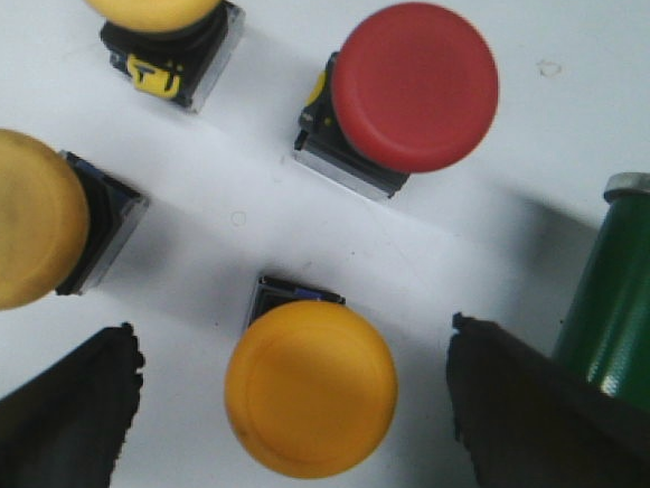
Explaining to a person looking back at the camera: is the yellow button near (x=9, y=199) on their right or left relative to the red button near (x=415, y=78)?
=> Right.
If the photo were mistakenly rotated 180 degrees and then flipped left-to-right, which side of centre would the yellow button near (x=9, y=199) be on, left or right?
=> Left.
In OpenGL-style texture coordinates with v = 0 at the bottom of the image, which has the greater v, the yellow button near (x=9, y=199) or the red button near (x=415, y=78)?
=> The red button.
